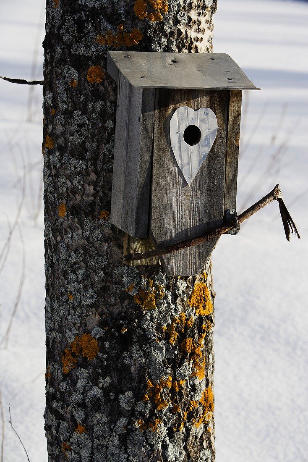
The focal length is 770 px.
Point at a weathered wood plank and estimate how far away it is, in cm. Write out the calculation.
Location: (173, 188)
Edges: (183, 274), (190, 91)
Apparent span = sqrt((190 - 183)**2 + (274 - 91)**2) = 183 px
Actual span ~ 32.3 cm
Distance = focal length * actual span / apparent span = 770 * 32.3 / 183 = 135.9 cm
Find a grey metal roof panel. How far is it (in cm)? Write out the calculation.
Location: (178, 70)
Edges: (107, 64), (259, 88)
Apparent span = sqrt((259 - 107)**2 + (88 - 64)**2) = 154 px
Actual span ~ 26.2 cm
Distance = focal length * actual span / apparent span = 770 * 26.2 / 154 = 131.0 cm
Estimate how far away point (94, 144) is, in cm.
139.5
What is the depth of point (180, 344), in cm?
145.9
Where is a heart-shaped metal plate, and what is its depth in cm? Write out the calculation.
Location: (192, 138)
Edges: (188, 185), (196, 111)
Apparent span = sqrt((196 - 188)**2 + (185 - 111)**2) = 74 px
Actual span ~ 12.9 cm
Distance = focal length * actual span / apparent span = 770 * 12.9 / 74 = 134.2 cm
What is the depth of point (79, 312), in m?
1.456
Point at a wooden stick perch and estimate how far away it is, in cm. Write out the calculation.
Location: (226, 229)
Edges: (125, 260), (286, 208)
Apparent span = sqrt((286 - 125)**2 + (260 - 208)**2) = 169 px
Actual span ~ 30.6 cm
Distance = focal length * actual span / apparent span = 770 * 30.6 / 169 = 139.4 cm
